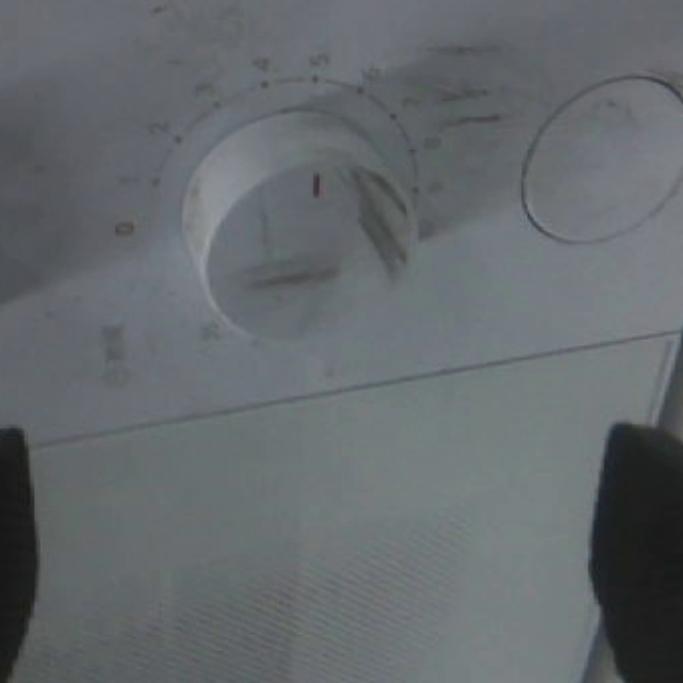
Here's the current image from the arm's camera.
1. Would a robot be mistaken if it reported that the round button at (x=607, y=162) appears right of the round knob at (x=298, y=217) in the camera image?
no
2. Scanning the photo from the right edge inward, does the round button at (x=607, y=162) show up later than the round knob?
no
